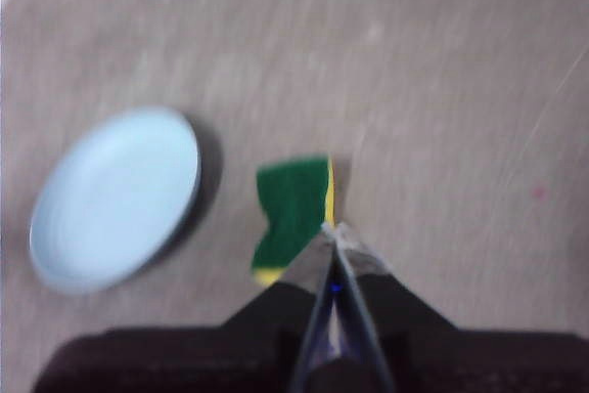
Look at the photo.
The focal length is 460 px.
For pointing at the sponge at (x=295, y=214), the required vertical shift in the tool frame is down.
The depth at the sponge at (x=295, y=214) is 14.5in.
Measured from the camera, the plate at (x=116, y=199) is 19.1in away.
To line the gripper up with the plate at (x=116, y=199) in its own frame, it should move 9.0in left and 6.0in down.
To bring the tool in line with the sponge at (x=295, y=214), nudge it left.
